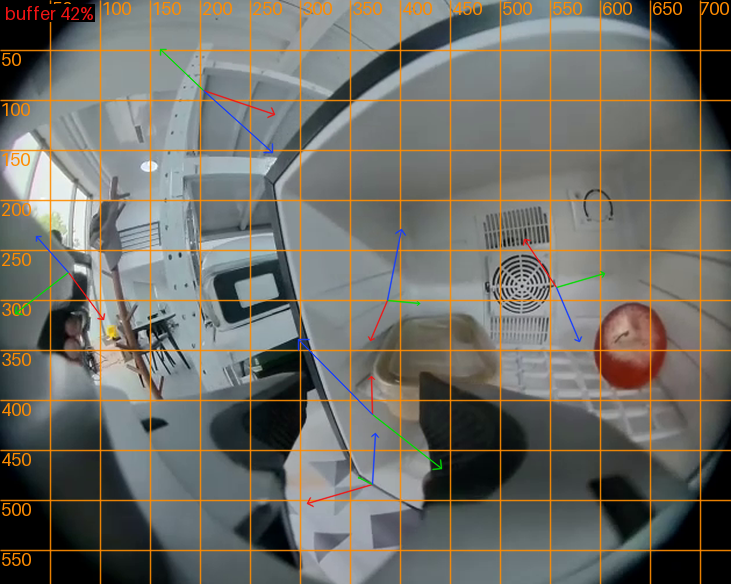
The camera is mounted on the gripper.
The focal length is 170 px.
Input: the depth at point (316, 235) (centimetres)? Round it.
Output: I'd estimate 17 centimetres.
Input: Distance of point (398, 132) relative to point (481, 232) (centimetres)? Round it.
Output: It's about 19 centimetres.
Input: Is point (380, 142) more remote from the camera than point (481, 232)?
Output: No
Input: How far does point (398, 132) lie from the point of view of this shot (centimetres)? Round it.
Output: Roughly 9 centimetres.
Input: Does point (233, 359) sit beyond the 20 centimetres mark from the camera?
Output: Yes
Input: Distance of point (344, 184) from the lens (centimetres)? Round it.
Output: 15 centimetres.
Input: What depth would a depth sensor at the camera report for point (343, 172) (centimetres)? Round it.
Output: I'd say 13 centimetres.
